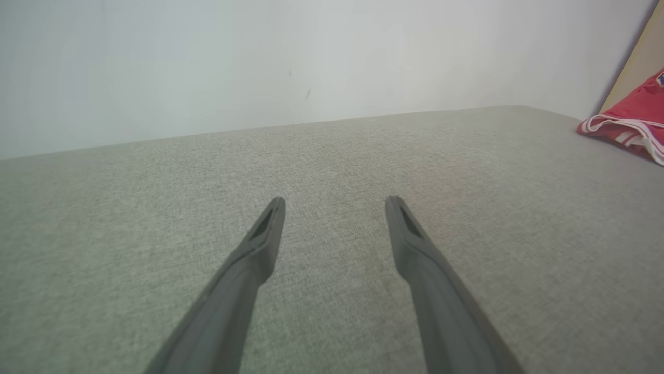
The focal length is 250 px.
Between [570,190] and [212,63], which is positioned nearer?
[570,190]

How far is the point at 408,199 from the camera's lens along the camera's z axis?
0.159 meters

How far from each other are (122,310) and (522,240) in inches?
7.52

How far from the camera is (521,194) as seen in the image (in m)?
0.174

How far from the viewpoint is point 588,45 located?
722 millimetres

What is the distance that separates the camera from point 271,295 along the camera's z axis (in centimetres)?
9.9

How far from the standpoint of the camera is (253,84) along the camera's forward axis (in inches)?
15.88

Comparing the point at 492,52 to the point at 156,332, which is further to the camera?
the point at 492,52

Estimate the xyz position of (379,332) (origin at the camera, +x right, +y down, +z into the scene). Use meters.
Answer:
(0.018, 0.050, 0.091)

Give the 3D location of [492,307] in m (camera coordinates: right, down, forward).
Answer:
(0.068, 0.046, 0.103)

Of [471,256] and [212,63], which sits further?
[212,63]

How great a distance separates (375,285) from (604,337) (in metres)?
0.098

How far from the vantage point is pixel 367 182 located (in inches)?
6.77

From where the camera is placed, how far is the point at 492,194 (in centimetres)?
17.1

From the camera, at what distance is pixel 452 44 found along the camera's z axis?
0.527 metres

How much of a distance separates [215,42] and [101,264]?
35.9 centimetres

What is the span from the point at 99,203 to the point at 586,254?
27.7cm
